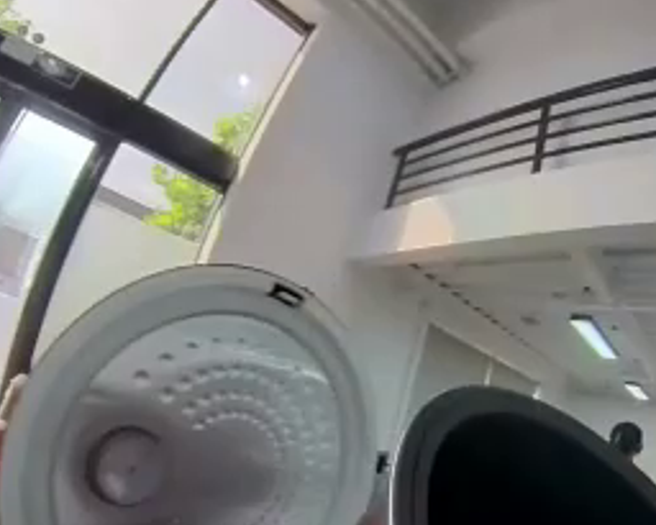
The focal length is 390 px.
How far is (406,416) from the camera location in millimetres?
3783

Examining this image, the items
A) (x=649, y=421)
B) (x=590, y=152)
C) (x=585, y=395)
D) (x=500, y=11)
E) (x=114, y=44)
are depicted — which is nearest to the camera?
(x=590, y=152)

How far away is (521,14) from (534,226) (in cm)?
266.7

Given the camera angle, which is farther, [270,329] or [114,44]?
[114,44]

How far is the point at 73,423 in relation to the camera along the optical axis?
0.17 meters

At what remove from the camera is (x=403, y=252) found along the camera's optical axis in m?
3.00

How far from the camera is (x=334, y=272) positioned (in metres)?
3.49

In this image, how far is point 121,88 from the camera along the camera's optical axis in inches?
114.35

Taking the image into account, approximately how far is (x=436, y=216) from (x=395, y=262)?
58.2cm

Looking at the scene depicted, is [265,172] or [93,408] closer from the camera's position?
[93,408]

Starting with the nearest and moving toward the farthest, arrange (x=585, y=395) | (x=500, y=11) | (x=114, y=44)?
(x=114, y=44) → (x=500, y=11) → (x=585, y=395)

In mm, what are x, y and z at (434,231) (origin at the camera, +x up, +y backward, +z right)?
(241, -2787, 762)

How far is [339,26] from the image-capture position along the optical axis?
148.89 inches

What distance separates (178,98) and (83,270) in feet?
4.95

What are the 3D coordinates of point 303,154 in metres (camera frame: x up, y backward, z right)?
(0.929, -3.439, -0.220)

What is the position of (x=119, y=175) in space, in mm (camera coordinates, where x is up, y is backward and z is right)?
(680, -2885, -1554)

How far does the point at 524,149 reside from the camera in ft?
8.84

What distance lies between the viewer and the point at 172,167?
310.6 centimetres

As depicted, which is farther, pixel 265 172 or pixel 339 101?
pixel 339 101

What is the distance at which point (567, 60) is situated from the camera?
9.158 ft

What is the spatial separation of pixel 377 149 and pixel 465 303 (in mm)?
2018

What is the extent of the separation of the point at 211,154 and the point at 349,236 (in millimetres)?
1361

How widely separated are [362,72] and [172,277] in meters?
4.16
